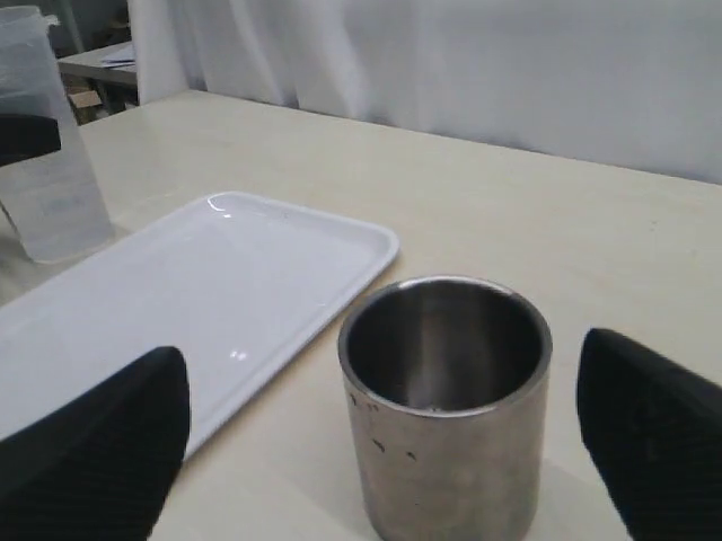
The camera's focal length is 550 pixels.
For this image, determine the depth of the tray at (168, 306). Measure in millimetres. Use a full sentence. Answer: The depth of the tray at (168, 306) is 360 mm.
Report the depth value at pixel (452, 156). Measure in millimetres. Use a full sentence. Answer: Pixel (452, 156) is at a depth of 524 mm.
How far do you reckon pixel (452, 156) is from the tray at (168, 306)? Measure in millimetres. Use a full sentence. Answer: The segment joining pixel (452, 156) and the tray at (168, 306) has a length of 295 mm.
Under 800 mm from the camera, pixel (299, 254)? Write 1 for yes and 0 for no. Answer: 1
Find out if pixel (524, 398) is farther than 400 mm from the camera
Write 1 for yes and 0 for no. Answer: 0
Give me the depth of pixel (178, 312). Measure in millimetres. Use a full sentence. Answer: Looking through the camera, pixel (178, 312) is about 352 mm away.
